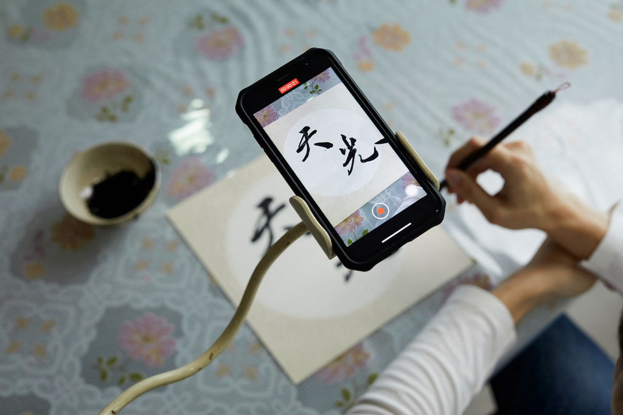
the black phone case seen at <303, 193>_width	3.3in
which farther the black phone case seen at <303, 193> or the calligraphy paper seen at <304, 274>	the calligraphy paper
the black phone case seen at <303, 193> end-to-end length	6.4in
the smartphone seen at <341, 158> length	6.5in
closer: the phone holder clamp seen at <314, 222> or the ceramic bowl seen at <100, 171>	the phone holder clamp
